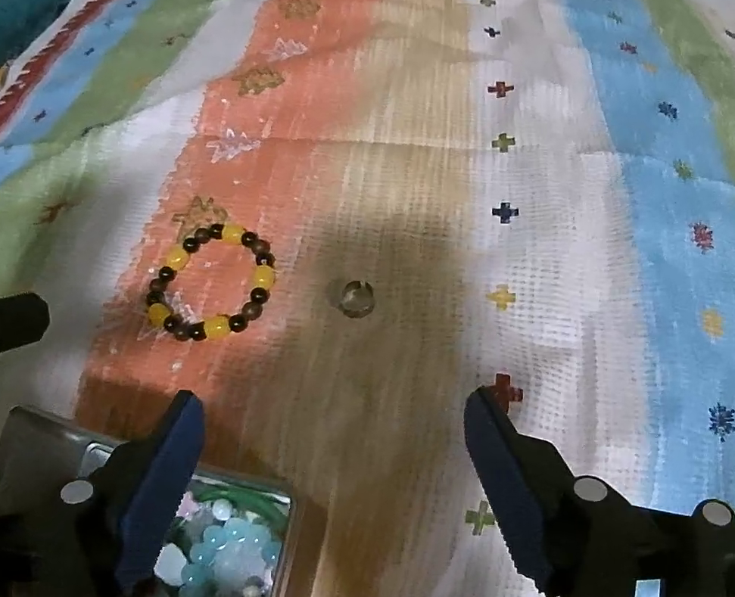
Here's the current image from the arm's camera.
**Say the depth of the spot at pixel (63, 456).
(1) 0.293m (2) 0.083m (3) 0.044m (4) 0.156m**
(4)

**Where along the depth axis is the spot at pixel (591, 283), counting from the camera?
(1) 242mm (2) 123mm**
(1)

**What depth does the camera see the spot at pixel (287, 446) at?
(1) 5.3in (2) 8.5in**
(2)

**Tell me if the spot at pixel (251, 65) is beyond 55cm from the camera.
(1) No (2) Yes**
(1)

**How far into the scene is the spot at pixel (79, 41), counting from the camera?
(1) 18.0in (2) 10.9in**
(1)

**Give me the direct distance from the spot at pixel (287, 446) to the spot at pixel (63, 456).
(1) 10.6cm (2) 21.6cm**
(1)

